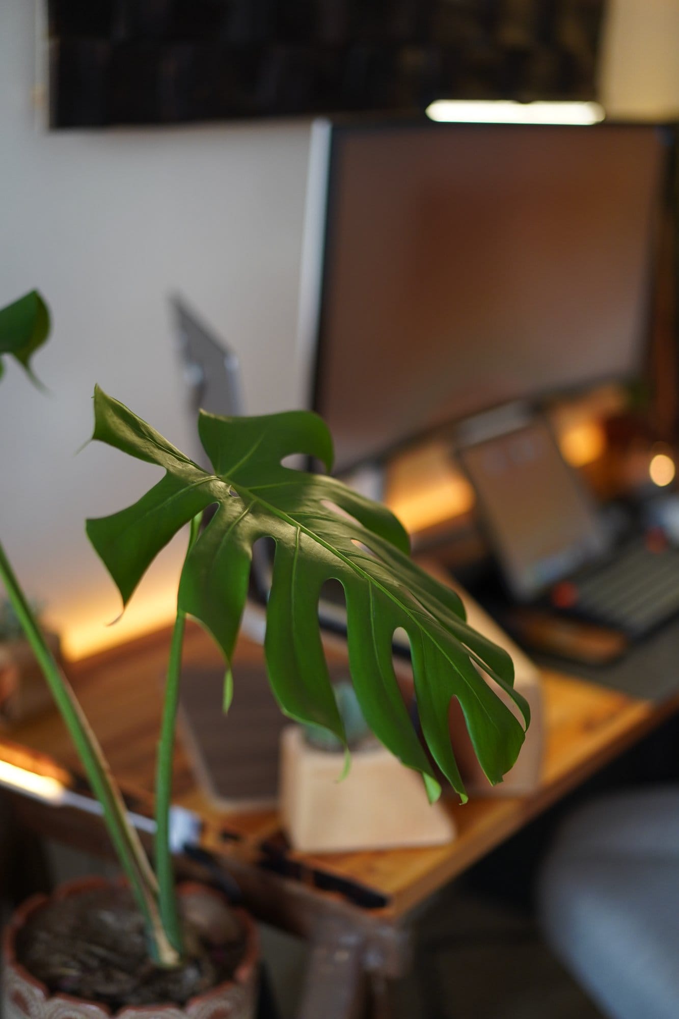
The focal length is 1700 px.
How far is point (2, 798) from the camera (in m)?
1.77
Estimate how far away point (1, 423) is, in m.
1.91
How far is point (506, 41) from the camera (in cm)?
252.2
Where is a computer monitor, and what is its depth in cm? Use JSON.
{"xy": [471, 268], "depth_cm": 214.0}
